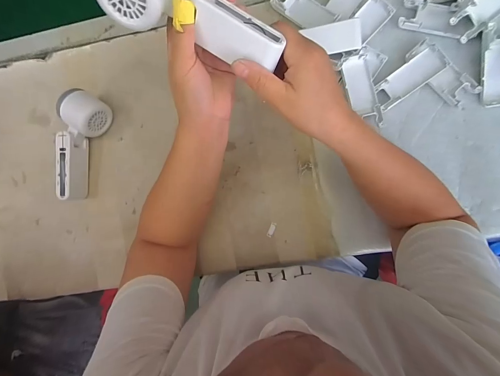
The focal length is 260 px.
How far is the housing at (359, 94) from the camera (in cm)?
37.0
